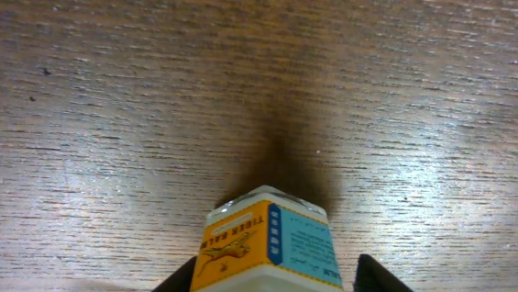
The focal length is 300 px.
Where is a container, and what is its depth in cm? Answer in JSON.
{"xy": [268, 283], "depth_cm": 6.5}
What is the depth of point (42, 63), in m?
0.073
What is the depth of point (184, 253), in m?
0.112
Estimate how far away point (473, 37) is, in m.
0.072
